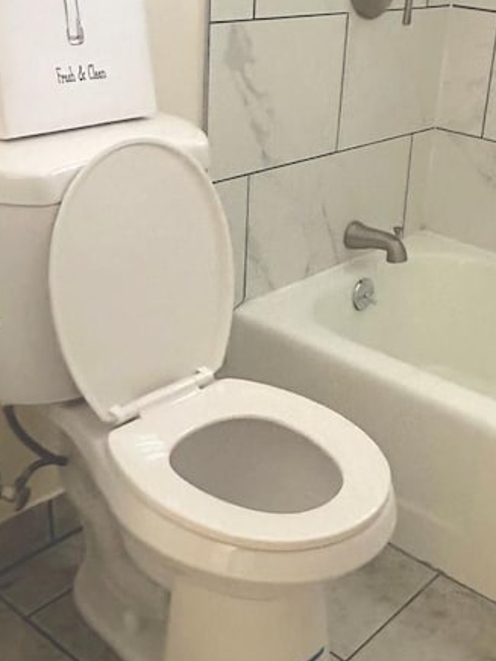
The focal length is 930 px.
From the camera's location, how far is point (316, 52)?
1939 millimetres

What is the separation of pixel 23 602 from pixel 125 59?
1.00 metres

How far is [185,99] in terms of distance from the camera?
176 cm

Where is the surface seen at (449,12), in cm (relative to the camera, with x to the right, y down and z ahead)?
(50, -78, 225)

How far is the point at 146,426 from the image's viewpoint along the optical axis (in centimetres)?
147

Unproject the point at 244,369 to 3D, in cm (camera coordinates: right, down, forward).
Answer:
(-1, 8, 203)

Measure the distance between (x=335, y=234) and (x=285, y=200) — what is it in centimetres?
21

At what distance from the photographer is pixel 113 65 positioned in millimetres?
1518

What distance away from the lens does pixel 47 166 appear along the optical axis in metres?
1.34

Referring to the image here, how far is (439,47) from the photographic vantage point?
226 centimetres

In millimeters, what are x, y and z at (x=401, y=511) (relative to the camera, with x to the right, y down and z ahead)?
(316, 373, 1904)

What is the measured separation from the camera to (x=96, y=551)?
5.57 feet

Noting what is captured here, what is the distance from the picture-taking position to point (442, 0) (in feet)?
7.25

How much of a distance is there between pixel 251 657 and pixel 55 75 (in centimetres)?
95

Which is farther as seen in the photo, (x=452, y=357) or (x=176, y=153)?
(x=452, y=357)

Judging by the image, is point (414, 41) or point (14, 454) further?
point (414, 41)

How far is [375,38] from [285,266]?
55cm

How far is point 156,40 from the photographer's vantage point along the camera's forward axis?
1673mm

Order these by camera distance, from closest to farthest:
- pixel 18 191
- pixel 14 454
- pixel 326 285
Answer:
pixel 18 191, pixel 14 454, pixel 326 285

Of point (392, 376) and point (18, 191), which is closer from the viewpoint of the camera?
point (18, 191)

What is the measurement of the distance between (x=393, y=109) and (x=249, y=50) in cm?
52

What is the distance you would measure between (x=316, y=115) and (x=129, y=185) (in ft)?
2.30

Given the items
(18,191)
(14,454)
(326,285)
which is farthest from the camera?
(326,285)
